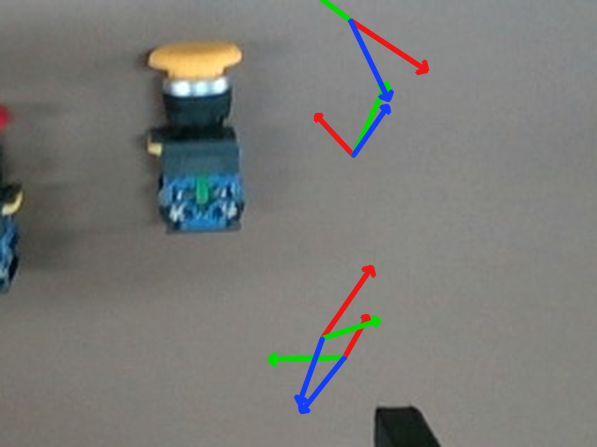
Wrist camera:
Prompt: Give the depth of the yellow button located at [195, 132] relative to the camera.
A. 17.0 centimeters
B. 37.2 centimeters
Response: B.

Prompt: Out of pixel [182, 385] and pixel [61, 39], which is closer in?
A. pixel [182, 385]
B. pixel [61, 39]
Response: B.

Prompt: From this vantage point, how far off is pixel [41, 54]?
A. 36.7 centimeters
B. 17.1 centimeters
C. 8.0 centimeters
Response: A.

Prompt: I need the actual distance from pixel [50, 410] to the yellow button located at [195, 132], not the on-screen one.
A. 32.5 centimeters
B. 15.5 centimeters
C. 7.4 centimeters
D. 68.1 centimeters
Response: B.

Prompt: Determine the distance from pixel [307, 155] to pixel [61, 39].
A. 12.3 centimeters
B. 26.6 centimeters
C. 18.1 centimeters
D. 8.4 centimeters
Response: A.

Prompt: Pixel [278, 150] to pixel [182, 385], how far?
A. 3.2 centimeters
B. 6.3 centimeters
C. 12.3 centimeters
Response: C.

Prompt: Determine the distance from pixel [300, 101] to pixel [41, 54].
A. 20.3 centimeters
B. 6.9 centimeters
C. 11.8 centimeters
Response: C.

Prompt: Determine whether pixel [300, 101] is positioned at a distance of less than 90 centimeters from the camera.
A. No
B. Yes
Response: B.

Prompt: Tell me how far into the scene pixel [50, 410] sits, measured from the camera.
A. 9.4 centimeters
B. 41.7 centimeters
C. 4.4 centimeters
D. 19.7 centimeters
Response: B.

